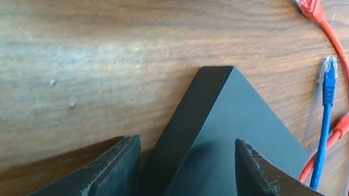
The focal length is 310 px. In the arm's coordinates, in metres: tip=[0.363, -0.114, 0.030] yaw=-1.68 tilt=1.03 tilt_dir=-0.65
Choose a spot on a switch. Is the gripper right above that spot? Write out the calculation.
Switch: pixel (215, 163)
Where the gripper would land: (186, 145)
Error right in the image ~ 0.013 m
Error up in the image ~ -0.010 m
Image right, in the arm's axes = (cos(yaw), sin(yaw)) = (cos(-1.68), sin(-1.68)) = (-0.109, -0.994)
Image up, in the arm's axes = (-sin(yaw), cos(yaw)) = (0.994, -0.109)
Move = error right * image right + error up * image up = 0.013 * (-0.109, -0.994) + (-0.010) * (0.994, -0.109) = (-0.011, -0.012) m
New position = tip + move = (0.363, -0.114) + (-0.011, -0.012) = (0.352, -0.126) m
Distance to move = sqrt((-0.011)**2 + (-0.012)**2) = 0.016 m
Lined up (within 0.02 m)? 0.016 < 0.02, so yes
